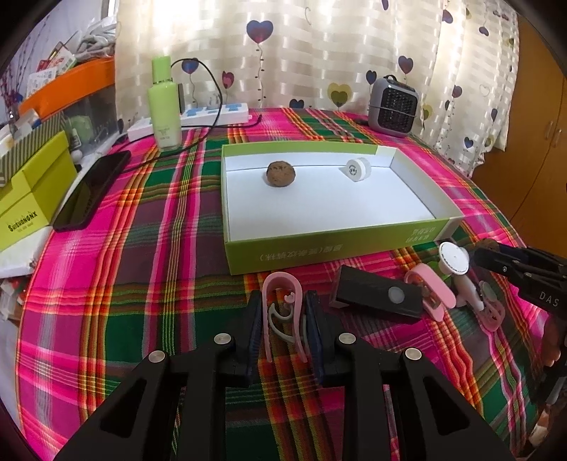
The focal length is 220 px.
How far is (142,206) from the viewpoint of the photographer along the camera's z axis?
0.652ft

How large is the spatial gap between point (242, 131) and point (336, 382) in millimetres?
372

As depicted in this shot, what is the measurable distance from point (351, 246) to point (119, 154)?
35.5cm

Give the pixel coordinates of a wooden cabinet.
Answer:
(532, 141)

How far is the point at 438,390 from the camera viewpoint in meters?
0.044

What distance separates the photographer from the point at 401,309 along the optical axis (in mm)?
121

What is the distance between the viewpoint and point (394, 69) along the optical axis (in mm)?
459

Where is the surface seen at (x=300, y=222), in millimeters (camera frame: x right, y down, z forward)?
(15, -16, 193)

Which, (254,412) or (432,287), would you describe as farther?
(432,287)

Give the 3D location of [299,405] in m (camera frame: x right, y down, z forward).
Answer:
(0.009, 0.093, 0.098)

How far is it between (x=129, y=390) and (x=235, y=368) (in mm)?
39

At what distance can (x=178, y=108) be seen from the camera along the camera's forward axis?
0.840 ft

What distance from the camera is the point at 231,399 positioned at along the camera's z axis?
0.321ft

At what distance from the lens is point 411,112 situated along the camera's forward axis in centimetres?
36.4

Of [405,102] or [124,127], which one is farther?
[124,127]

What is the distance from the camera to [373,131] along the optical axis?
0.417m

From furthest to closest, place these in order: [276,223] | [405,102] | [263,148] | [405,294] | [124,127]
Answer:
[124,127], [405,102], [263,148], [276,223], [405,294]

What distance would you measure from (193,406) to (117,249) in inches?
6.91
